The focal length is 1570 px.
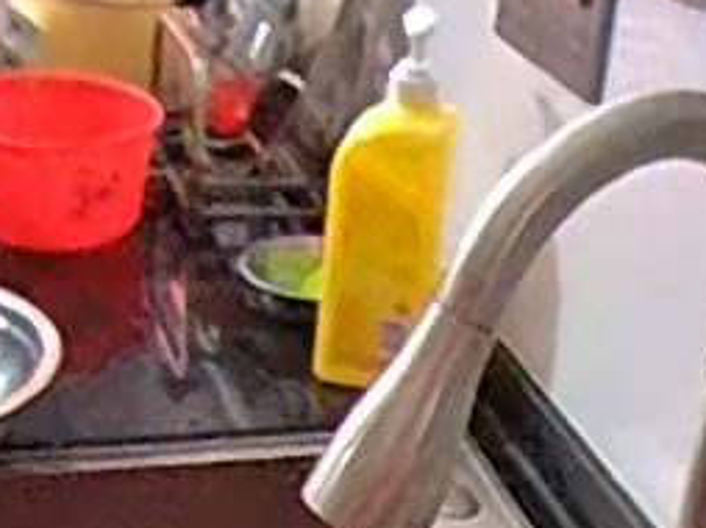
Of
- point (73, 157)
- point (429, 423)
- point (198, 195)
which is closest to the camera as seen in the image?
point (429, 423)

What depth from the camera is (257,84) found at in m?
1.47

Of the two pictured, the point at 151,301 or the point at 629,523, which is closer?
the point at 629,523

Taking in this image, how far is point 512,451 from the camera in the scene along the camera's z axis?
1.11 m

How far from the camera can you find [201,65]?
4.837 ft

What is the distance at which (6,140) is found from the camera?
51.87 inches

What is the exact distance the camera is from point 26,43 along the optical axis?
1674mm

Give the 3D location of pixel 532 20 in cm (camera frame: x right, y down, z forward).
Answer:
(12.4, -16.7, 109.1)

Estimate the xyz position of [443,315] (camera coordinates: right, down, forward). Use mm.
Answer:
(34, 19, 592)

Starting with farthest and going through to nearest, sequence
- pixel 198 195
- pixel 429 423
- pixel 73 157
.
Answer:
pixel 198 195
pixel 73 157
pixel 429 423

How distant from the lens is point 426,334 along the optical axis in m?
0.59

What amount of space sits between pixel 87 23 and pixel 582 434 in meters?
0.76

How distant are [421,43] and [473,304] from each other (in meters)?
0.56

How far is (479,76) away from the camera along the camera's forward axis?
1.14 m

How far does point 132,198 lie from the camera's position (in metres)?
1.38

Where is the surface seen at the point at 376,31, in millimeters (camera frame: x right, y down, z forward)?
(21, -206, 1408)

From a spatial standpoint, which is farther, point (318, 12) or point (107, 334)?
point (107, 334)

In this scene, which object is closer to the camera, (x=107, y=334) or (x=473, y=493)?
(x=473, y=493)

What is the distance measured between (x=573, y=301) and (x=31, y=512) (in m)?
0.39

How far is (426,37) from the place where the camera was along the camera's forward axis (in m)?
1.11

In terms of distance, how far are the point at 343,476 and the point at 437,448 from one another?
38 mm

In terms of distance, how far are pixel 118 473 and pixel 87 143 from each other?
35.8 cm
